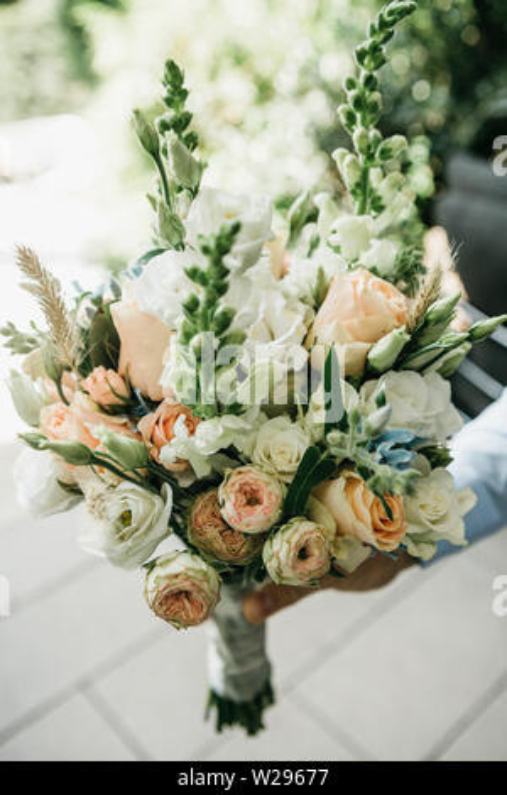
Between the spot at pixel x=377, y=308 and the wheat ear located at x=49, y=305, what's the distance (inches)? approximately 8.4 inches
Compute the depth of the white lisianthus flower located at x=416, y=403 in camera coordinates. Measure in inches. approximately 23.0 inches
Need depth of the peach rose located at x=357, y=317 from the camera. Measure in inches. approximately 22.8 inches
what depth is the wheat ear located at x=49, y=305 at
Measure in inches. approximately 22.0 inches
How far is the spot at pixel x=377, y=308 from where the picture was taken (inches)? approximately 22.9 inches
distance from the peach rose located at x=357, y=317 to the white lisianthus flower located at x=416, y=403 (inches)? approximately 2.7 inches
